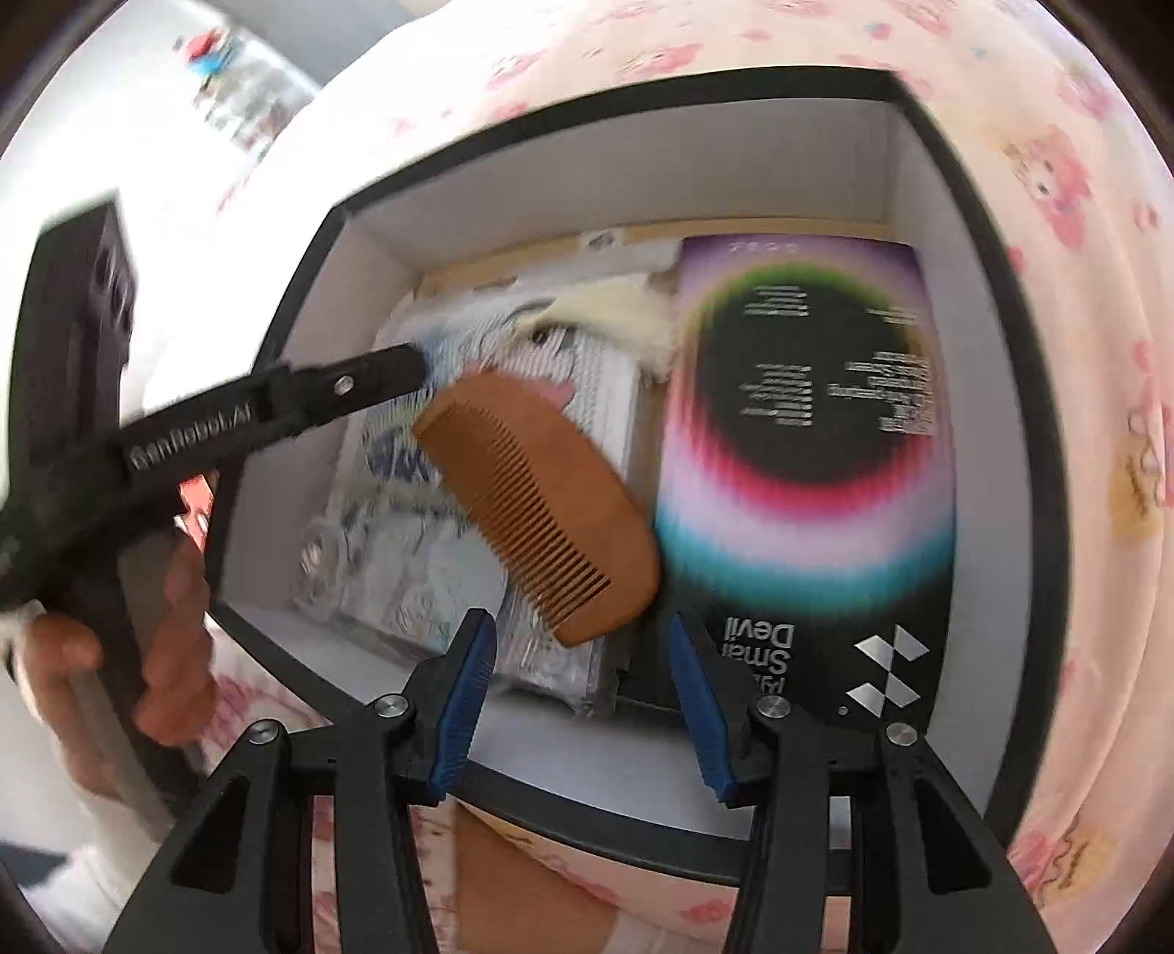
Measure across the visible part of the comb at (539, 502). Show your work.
Real size ≈ 4.8 cm
Endpoints: (487, 540), (603, 458)
Size in the image = √((603 − 487)² + (540 − 458)²) = 142 px
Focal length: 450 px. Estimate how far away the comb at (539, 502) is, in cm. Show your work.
Distance from the camera = focal length × real size / size in the image = 450 × 4.8 / 142 = 15.2 cm
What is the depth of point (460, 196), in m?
0.19
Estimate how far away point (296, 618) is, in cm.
19.8
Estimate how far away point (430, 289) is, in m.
0.25
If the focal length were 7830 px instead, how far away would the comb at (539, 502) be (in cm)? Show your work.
Distance from the camera = focal length × real size / size in the image = 7830 × 4.8 / 142 = 264.7 cm
